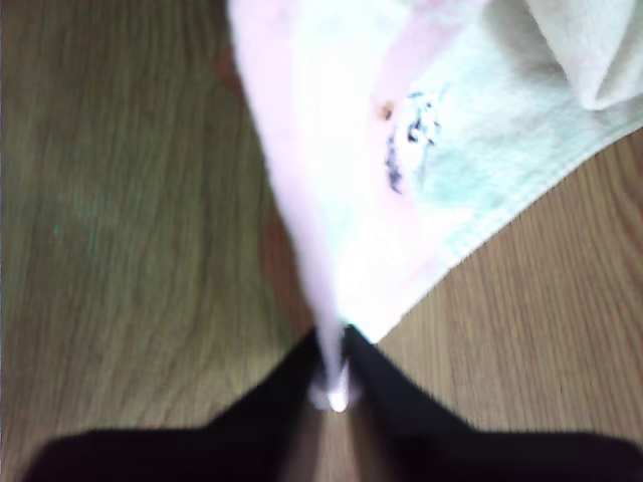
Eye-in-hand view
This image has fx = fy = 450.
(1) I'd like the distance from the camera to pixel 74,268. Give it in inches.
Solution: approximately 4.8 in
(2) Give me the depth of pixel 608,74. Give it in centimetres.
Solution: approximately 16.9 cm
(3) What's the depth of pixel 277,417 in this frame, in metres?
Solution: approximately 0.082 m
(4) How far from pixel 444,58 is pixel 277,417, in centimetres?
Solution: approximately 14.5 cm
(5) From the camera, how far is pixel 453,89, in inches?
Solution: approximately 6.7 in
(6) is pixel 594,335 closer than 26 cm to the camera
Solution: yes
